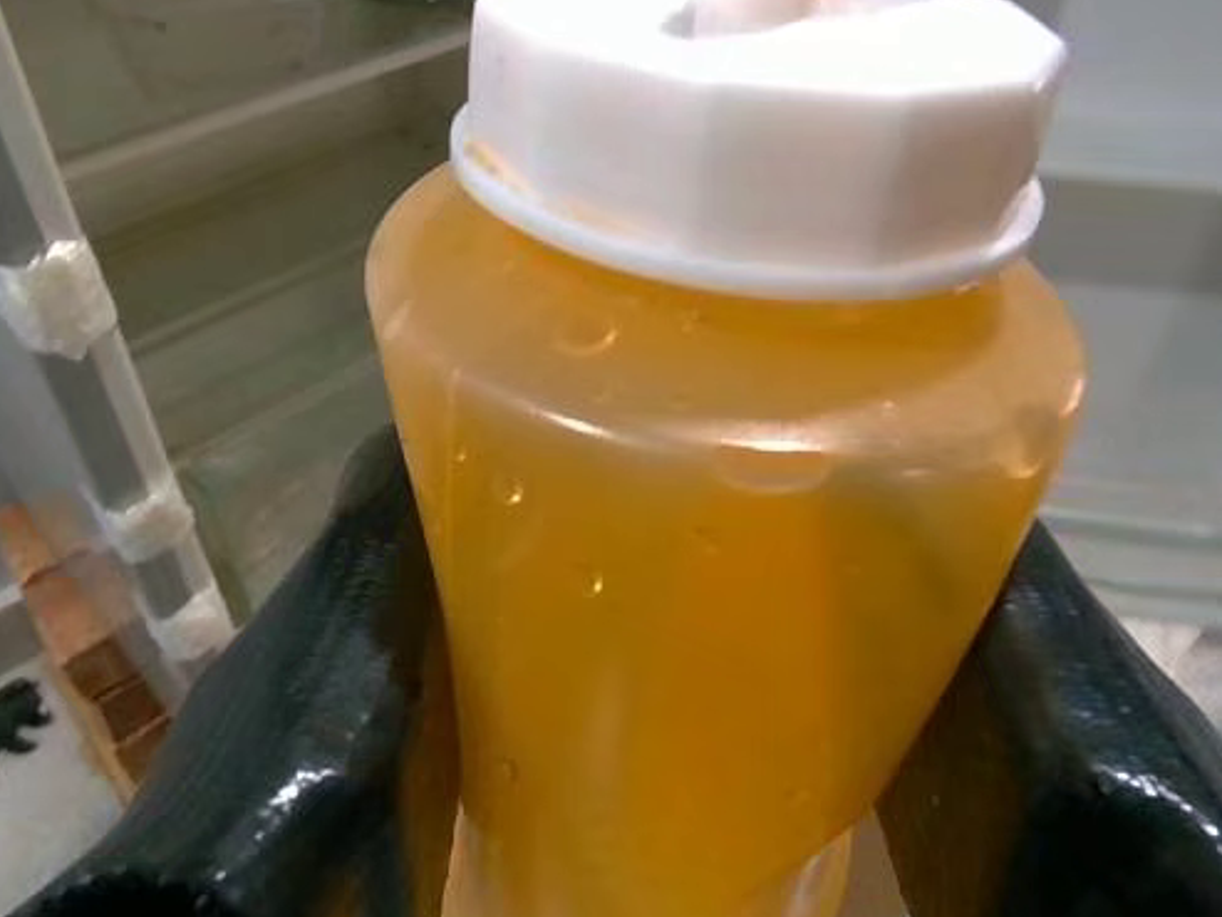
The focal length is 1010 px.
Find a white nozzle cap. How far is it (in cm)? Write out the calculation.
Location: (843, 152)
Edges: (476, 7), (1046, 114)
Apparent size = √((1046 − 476)² + (114 − 7)²) = 580 px
Real size ≈ 3.4 cm
Depth = focal length × real size ÷ apparent size = 1010 × 3.4 ÷ 580 = 5.9 cm
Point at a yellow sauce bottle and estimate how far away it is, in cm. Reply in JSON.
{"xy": [777, 519], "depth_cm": 5.5}
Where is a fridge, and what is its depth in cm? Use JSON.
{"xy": [127, 164], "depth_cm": 47.4}
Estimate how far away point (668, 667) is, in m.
0.06
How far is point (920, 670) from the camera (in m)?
0.06
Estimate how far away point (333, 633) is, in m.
0.06
